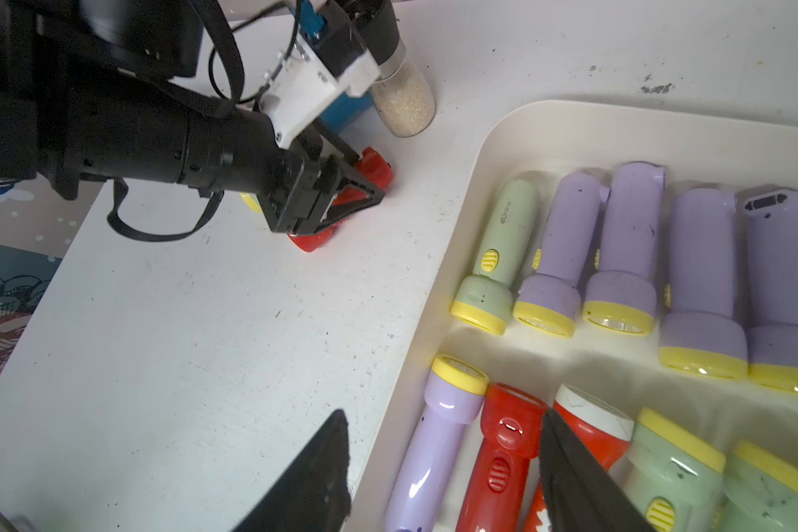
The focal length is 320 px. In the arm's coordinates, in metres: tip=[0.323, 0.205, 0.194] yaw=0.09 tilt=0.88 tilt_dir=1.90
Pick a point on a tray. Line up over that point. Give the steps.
Tray: pixel (483, 159)
Going straight down, the gripper lands at: (501, 401)
Offset right in the image ≈ 0.000 m
Offset up in the image ≈ 0.163 m
Image right, in the arm's axes = (cos(yaw), sin(yaw)) = (cos(0.09), sin(0.09)) = (0.996, 0.090)
Image up, in the arm's axes = (-sin(yaw), cos(yaw)) = (-0.090, 0.996)
Move = offset right × image right + offset up × image up = 0.000 × (0.996, 0.090) + 0.163 × (-0.090, 0.996) = (-0.015, 0.162) m
New position = tip + move = (0.323, 0.205) + (-0.015, 0.162) = (0.308, 0.367) m
Length of the move = √((-0.015)² + 0.162²) = 0.163 m
Lined up to begin with (within 0.02 m)? 0.163 ≥ 0.02, so no
